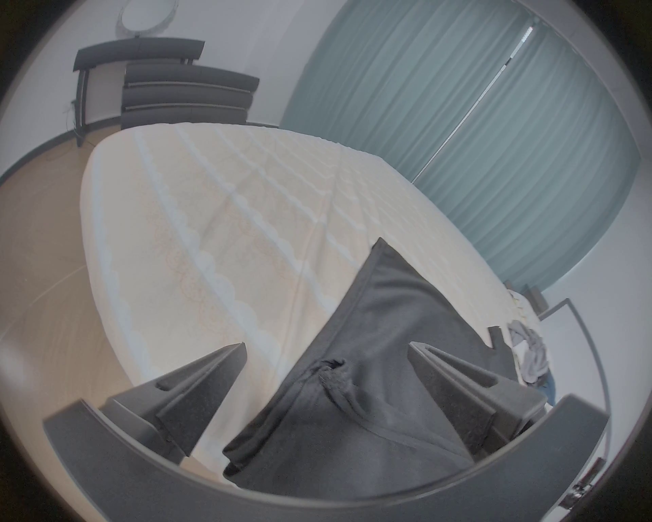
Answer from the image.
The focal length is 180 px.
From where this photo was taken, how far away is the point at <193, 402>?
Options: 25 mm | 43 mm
43 mm

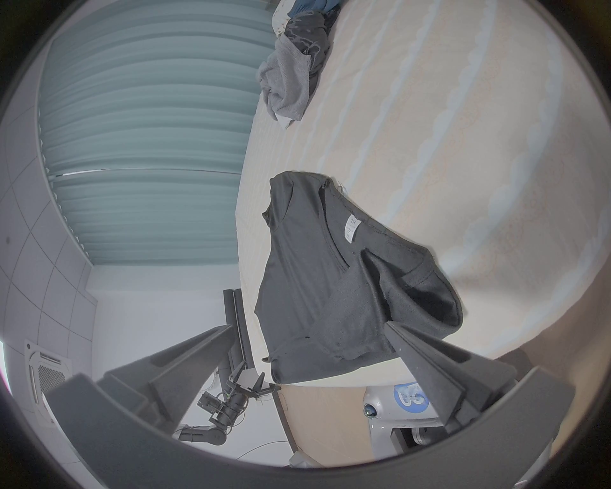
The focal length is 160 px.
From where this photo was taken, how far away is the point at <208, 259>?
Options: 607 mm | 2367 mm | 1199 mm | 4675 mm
2367 mm

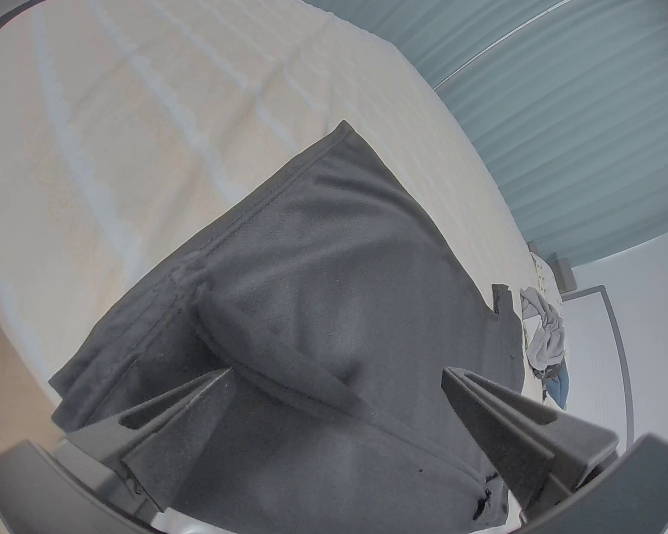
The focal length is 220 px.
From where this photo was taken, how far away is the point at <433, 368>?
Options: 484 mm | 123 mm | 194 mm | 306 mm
194 mm

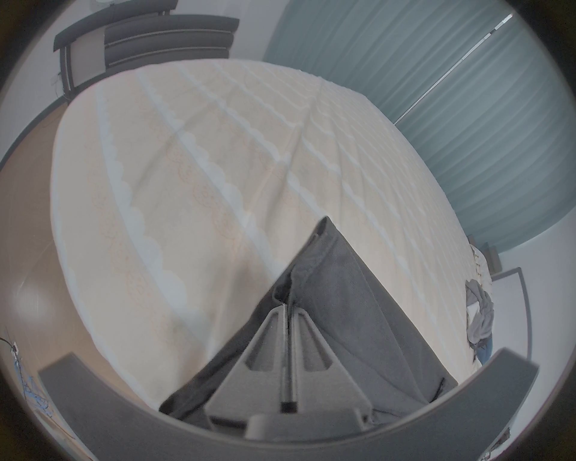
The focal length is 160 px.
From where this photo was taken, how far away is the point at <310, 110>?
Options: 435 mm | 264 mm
264 mm

